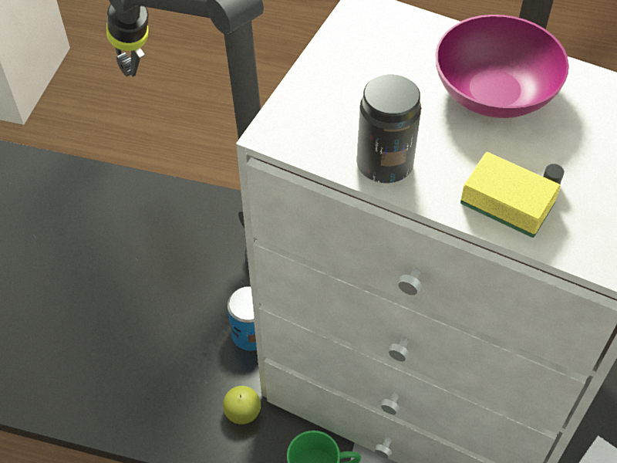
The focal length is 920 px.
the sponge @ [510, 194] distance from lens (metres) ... 1.00
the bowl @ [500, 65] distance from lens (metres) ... 1.15
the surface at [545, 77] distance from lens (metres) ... 1.12
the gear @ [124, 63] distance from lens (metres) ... 1.77
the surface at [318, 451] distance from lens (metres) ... 1.56
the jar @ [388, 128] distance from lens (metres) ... 0.97
